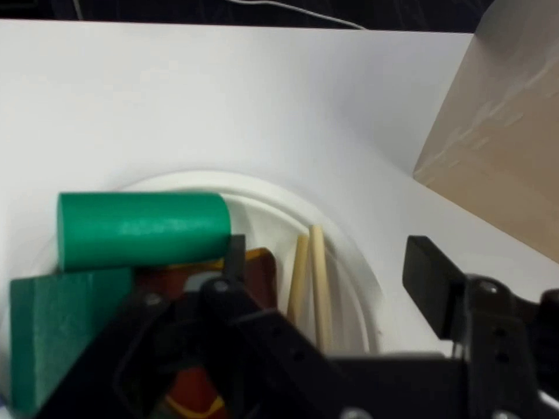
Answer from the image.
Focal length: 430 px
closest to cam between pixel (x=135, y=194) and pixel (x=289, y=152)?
pixel (x=135, y=194)
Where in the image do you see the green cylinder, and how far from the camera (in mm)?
(x=144, y=229), 148 millimeters
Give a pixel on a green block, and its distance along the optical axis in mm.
(x=62, y=329), 129 millimeters
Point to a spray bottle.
Not in frame.
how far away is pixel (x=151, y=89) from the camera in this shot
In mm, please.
214
